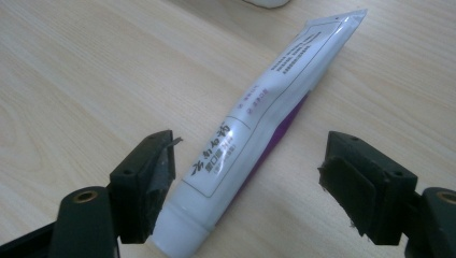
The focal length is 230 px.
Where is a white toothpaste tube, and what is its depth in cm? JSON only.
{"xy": [252, 129], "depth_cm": 13.2}
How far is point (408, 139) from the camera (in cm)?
15.4
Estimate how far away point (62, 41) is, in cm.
19.7
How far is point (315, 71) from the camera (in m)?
0.147
